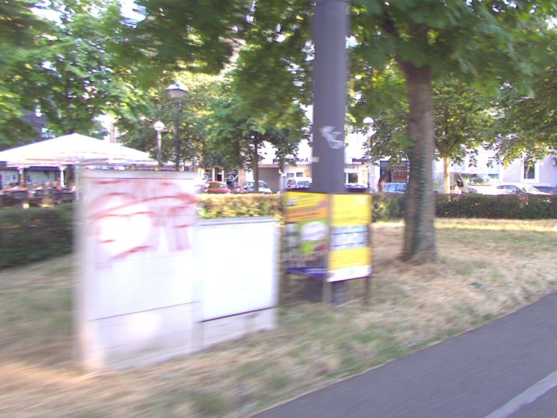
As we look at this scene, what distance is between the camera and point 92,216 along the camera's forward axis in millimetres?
3513

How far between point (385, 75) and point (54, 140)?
14.1m

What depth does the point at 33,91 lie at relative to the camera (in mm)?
24336

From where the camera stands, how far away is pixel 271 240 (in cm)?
446

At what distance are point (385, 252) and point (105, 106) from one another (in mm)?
17996

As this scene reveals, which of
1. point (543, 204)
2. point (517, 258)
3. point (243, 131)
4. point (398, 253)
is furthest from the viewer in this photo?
point (243, 131)

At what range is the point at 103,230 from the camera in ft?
11.5

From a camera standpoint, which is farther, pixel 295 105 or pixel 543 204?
pixel 295 105

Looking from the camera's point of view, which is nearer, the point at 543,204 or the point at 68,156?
the point at 543,204

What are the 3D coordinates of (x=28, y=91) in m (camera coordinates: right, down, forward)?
(-12.56, -5.72, 25.07)

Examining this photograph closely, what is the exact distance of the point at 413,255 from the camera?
23.2 ft

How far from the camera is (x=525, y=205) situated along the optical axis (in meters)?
16.9

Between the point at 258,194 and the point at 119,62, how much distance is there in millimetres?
6947

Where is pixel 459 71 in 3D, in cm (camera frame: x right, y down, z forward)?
(289, -212, 770)

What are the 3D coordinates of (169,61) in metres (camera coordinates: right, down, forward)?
(-1.38, -1.81, 6.24)

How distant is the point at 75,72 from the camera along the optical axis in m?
20.8

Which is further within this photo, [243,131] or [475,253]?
[243,131]

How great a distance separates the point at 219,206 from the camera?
1267cm

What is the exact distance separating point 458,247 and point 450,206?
822 centimetres

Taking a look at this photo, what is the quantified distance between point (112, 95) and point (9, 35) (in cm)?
1922

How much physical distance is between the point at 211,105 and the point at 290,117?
3.94 m

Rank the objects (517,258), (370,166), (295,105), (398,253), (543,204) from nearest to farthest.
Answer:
(398,253), (517,258), (543,204), (370,166), (295,105)

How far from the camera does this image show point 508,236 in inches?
416
